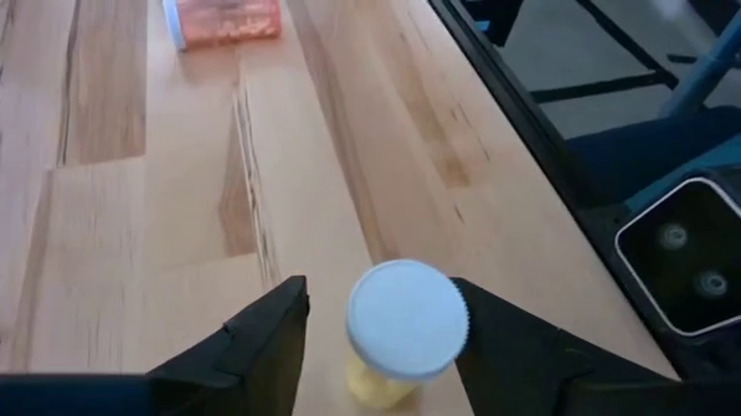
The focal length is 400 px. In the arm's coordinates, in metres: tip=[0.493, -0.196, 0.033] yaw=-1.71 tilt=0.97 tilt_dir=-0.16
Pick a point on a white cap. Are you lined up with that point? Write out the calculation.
White cap: pixel (406, 319)
Going straight down, the gripper lands at: (383, 296)
Error right in the image ≈ 0.001 m
Error up in the image ≈ -0.016 m
Image right, in the arm's axes = (cos(yaw), sin(yaw)) = (cos(-1.71), sin(-1.71)) = (-0.139, -0.990)
Image up, in the arm's axes = (-sin(yaw), cos(yaw)) = (0.990, -0.139)
Move = error right × image right + error up × image up = 0.001 × (-0.139, -0.990) + (-0.016) × (0.990, -0.139) = (-0.016, 0.001) m
New position = tip + move = (0.493, -0.196) + (-0.016, 0.001) = (0.477, -0.195) m
Length of the move = √((-0.016)² + 0.001²) = 0.016 m
Lined up (within 0.02 m)? 0.016 < 0.02, so yes
